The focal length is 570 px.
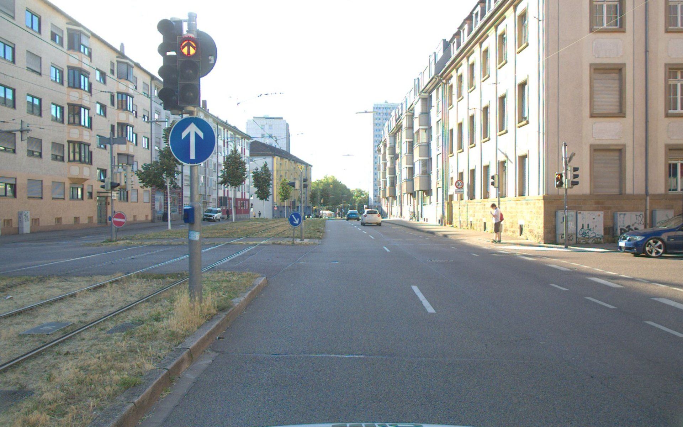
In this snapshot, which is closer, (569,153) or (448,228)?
(569,153)

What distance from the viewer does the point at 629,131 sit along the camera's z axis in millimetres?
25248

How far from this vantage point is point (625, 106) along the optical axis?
25218mm

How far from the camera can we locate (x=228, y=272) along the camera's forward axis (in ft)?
41.4

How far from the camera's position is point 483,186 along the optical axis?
35.1 metres

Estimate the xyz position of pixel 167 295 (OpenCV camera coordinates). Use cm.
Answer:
(-295, 133, 943)

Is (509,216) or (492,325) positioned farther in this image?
(509,216)

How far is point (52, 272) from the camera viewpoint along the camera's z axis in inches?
534

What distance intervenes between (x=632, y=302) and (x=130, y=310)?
8051mm

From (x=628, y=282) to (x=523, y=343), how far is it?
669 centimetres

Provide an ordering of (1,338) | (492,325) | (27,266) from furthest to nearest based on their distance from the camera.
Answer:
(27,266)
(492,325)
(1,338)

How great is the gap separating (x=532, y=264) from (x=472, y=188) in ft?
74.3

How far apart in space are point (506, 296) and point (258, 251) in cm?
1126

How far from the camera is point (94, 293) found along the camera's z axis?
1025 centimetres

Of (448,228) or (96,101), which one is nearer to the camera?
(448,228)

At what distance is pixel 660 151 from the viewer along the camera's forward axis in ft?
82.9

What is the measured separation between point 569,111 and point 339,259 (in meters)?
14.0

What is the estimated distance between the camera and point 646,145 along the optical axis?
25143 mm

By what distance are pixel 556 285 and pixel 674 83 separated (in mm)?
18333

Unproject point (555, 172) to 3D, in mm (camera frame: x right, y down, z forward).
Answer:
(9153, -1586, 25238)

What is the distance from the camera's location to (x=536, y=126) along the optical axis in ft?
85.5

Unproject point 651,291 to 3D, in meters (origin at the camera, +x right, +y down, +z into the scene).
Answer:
(5.82, 1.49, 10.96)

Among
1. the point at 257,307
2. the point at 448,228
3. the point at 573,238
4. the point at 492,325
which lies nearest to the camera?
the point at 492,325
